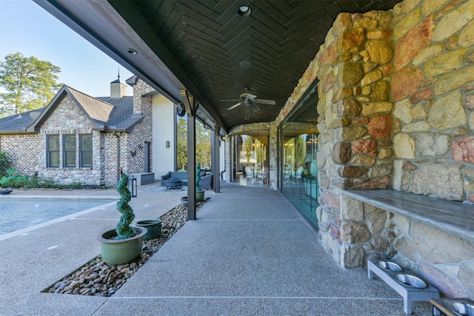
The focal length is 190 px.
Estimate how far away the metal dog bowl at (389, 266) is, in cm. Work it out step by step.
Endpoints: (376, 262), (403, 269)
Real span ~ 26.2 cm
Apparent span = sqrt((403 - 376)**2 + (269 - 262)**2) = 28 px
Depth = focal length * real span / apparent span = 190 * 26.2 / 28 = 177.8 cm
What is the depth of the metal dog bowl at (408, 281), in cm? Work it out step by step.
Endpoints: (393, 276), (427, 285)
Real span ~ 29.4 cm
Apparent span = sqrt((427 - 393)**2 + (285 - 276)**2) = 35 px
Depth = focal length * real span / apparent span = 190 * 29.4 / 35 = 159.6 cm
